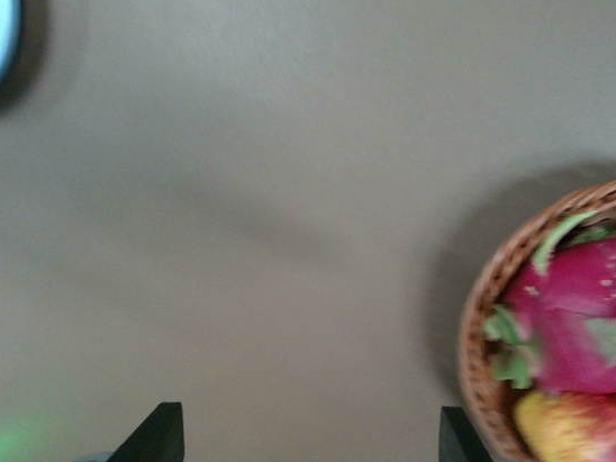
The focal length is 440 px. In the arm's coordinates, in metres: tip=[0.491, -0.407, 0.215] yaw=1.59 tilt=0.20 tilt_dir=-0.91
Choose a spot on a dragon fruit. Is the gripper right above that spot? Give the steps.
Dragon fruit: pixel (595, 317)
Spot straight below the gripper: (368, 286)
Offset right in the image ≈ 0.137 m
Offset up in the image ≈ 0.014 m (as if seen from straight overhead; perspective puts the point's pixel below the landing spot)
Image right, in the arm's axes = (cos(yaw), sin(yaw)) = (cos(1.59), sin(1.59)) = (-0.019, 1.000)
Image up, in the arm's axes = (-sin(yaw), cos(yaw)) = (-1.000, -0.019)
Move = offset right × image right + offset up × image up = 0.137 × (-0.019, 1.000) + 0.014 × (-1.000, -0.019) = (-0.017, 0.137) m
Goal = tip + move = (0.491, -0.407) + (-0.017, 0.137) = (0.474, -0.270) m
Distance to move = √((-0.017)² + 0.137²) = 0.138 m
Lined up (within 0.02 m)? 0.138 ≥ 0.02, so no
